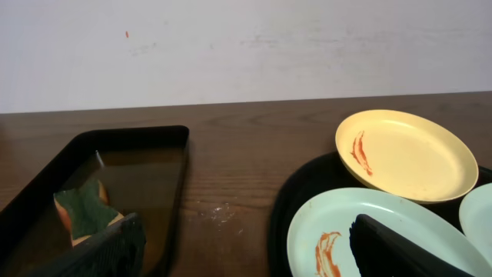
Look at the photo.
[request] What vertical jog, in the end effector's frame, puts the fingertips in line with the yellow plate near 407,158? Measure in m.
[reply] down by 0.114
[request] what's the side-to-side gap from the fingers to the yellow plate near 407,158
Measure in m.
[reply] right by 0.236
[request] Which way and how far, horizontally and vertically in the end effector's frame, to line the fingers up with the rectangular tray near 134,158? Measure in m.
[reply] left by 0.189; down by 0.139
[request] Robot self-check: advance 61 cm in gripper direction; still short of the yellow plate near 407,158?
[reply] No.
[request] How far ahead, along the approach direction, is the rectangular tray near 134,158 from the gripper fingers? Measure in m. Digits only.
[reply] 0.287
